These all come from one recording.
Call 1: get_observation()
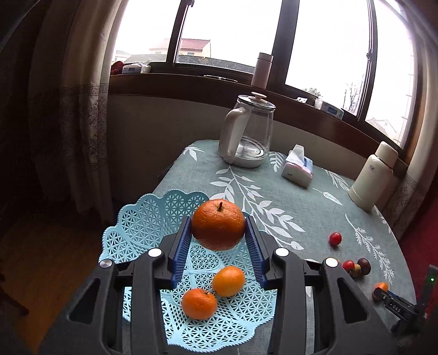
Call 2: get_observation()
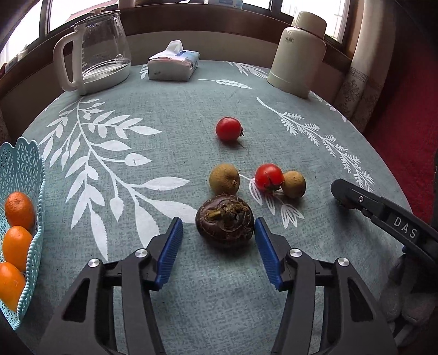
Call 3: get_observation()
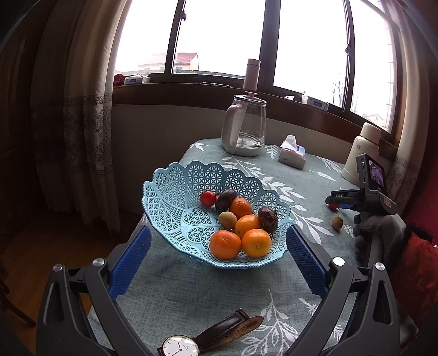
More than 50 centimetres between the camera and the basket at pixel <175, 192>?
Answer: no
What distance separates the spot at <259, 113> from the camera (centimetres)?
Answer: approx. 50.4 centimetres
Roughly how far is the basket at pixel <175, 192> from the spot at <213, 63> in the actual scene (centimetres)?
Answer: approx. 82.7 centimetres
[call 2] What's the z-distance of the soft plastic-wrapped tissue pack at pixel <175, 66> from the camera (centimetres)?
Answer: approx. 27.4 centimetres
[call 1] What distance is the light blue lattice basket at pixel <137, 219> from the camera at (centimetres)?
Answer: approx. 20.0 centimetres
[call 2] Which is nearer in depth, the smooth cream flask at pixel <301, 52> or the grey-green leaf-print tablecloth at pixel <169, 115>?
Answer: the grey-green leaf-print tablecloth
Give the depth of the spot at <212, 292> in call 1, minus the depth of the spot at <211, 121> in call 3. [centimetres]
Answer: -58.1 centimetres
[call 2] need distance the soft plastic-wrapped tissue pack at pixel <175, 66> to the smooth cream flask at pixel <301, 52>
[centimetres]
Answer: approx. 28.9 centimetres
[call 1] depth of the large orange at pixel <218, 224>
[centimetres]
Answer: approx. 10.5 centimetres
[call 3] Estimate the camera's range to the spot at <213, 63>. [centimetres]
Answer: approx. 76.4 centimetres
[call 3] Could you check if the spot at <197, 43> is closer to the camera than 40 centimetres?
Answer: no
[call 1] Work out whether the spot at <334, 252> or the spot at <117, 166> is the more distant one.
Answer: the spot at <117, 166>
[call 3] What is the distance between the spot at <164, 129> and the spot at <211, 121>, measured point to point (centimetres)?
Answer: approx. 24.4 centimetres
